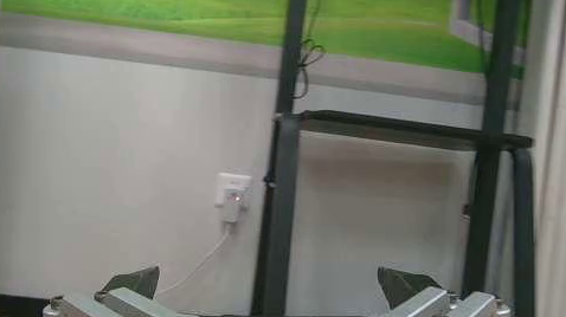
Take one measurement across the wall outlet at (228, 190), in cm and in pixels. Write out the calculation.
True size ~ 8.5 cm
Edge pixels: (215, 189), (248, 192)
Apparent size = sqrt((248 - 215)**2 + (192 - 189)**2) = 33 px
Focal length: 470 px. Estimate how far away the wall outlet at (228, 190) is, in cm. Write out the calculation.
Depth = focal length * true size / apparent size = 470 * 8.5 / 33 = 121.1 cm
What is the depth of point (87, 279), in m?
1.191
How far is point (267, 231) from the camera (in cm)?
105.6
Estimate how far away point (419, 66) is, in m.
1.214
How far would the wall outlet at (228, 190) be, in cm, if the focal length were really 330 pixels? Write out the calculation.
Depth = focal length * true size / apparent size = 330 * 8.5 / 33 = 85.0 cm
